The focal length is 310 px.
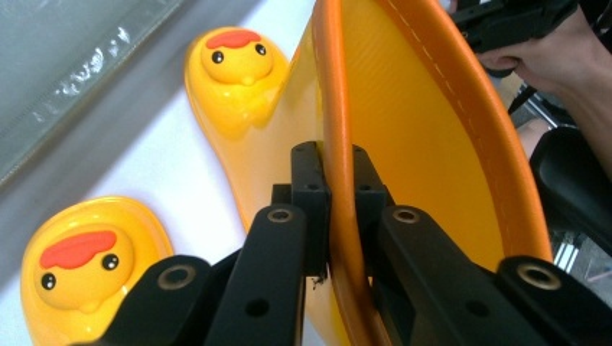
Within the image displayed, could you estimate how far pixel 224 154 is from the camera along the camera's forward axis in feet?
0.755

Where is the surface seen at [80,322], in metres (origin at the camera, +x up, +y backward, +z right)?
(-0.081, -0.168, -0.122)

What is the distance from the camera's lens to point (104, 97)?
22.9 centimetres

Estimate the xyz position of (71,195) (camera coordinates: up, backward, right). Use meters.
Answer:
(-0.015, -0.217, -0.164)

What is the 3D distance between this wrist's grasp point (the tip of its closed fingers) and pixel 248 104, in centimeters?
11.5

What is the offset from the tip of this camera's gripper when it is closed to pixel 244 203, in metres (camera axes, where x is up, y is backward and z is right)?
(-0.027, -0.125, -0.050)

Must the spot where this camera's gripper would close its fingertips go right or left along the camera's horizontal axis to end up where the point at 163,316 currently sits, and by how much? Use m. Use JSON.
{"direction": "left", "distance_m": 0.029}

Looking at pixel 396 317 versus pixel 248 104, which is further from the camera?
pixel 248 104

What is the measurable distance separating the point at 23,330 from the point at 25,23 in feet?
0.684

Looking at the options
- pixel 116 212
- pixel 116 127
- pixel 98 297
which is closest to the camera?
pixel 98 297

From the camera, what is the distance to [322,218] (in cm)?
8.5

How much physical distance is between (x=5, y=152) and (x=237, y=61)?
166 mm

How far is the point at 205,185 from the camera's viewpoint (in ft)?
0.792

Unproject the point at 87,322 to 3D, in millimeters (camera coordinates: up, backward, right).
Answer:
(-81, -168, -118)

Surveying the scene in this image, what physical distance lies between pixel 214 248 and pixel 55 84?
163mm

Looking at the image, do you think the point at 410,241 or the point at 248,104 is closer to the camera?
the point at 410,241

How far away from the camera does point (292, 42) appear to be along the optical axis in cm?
27.4

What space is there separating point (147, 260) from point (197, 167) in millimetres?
78

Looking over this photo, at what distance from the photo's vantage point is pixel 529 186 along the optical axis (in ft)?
0.398

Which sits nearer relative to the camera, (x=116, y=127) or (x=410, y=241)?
(x=410, y=241)

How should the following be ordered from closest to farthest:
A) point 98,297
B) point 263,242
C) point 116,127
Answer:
point 263,242 < point 98,297 < point 116,127

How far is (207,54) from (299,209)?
0.166m

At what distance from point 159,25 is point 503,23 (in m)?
0.255

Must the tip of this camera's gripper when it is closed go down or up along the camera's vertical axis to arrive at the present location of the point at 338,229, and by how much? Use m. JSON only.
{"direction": "down", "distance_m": 0.020}

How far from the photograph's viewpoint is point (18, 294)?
7.98 inches

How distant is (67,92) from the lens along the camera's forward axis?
22.1cm

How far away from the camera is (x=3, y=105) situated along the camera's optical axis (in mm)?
210
